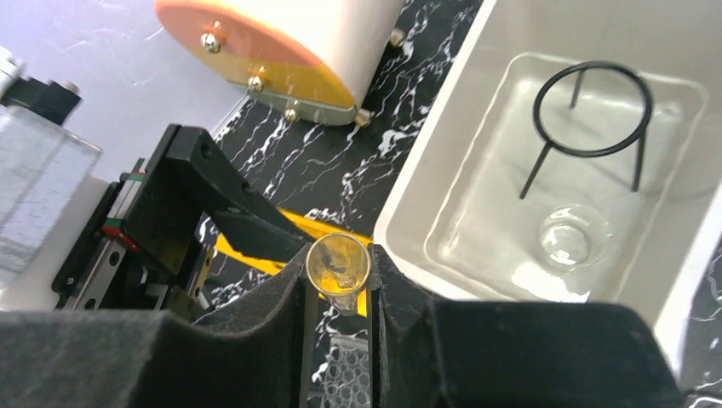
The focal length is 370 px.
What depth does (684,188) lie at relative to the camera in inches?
11.32

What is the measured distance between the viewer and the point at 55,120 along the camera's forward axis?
113 millimetres

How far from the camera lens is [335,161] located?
0.53m

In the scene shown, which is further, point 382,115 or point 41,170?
point 382,115

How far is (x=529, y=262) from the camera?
15.56 inches

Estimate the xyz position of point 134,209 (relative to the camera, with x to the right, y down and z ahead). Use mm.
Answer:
(-94, 1, 151)

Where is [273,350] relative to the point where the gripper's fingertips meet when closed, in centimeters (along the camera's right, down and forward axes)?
(-0.8, 0.8, -8.3)

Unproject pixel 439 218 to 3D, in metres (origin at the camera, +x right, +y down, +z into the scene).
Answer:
(0.085, 0.011, 0.402)

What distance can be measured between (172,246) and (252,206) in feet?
0.14

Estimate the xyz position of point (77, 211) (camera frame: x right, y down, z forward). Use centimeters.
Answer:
(-10.9, 0.1, 14.0)

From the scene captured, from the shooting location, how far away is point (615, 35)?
1.075 feet

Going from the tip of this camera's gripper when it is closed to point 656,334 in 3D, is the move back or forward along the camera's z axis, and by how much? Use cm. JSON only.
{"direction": "forward", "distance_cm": 7.7}

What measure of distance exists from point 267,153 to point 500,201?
1.158 ft

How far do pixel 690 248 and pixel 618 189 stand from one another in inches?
6.36

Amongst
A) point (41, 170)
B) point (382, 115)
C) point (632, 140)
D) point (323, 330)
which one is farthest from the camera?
point (382, 115)

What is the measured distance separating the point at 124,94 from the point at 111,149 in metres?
0.10

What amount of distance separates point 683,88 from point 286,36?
1.209 ft

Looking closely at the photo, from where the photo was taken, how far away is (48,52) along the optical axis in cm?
46.1

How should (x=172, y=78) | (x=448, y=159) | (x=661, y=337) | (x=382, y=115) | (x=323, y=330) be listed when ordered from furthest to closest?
(x=172, y=78) > (x=382, y=115) > (x=323, y=330) > (x=448, y=159) > (x=661, y=337)

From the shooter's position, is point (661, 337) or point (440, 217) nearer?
point (661, 337)

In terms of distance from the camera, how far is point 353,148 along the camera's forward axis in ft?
1.70

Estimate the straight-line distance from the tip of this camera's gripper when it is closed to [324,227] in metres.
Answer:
0.34

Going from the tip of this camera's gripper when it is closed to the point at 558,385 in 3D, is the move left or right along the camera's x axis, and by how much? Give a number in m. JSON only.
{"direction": "right", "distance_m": 0.024}

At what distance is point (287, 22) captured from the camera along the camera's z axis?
32.0cm

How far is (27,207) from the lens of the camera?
10.3cm

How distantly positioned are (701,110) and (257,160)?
53.5 cm
